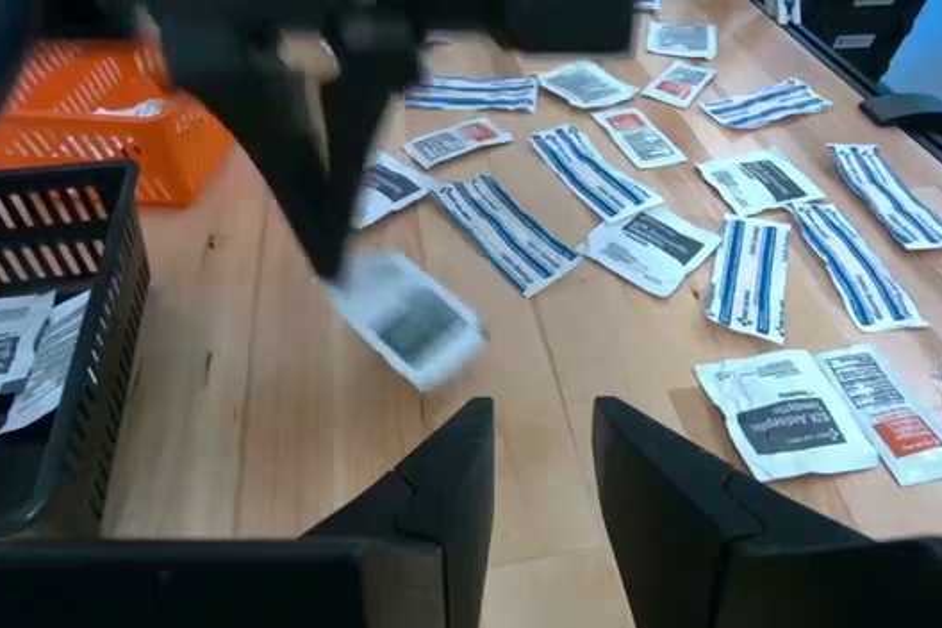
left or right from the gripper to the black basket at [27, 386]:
left
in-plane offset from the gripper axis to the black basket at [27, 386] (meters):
left 0.18, then down 0.04
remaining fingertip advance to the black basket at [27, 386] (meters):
0.09
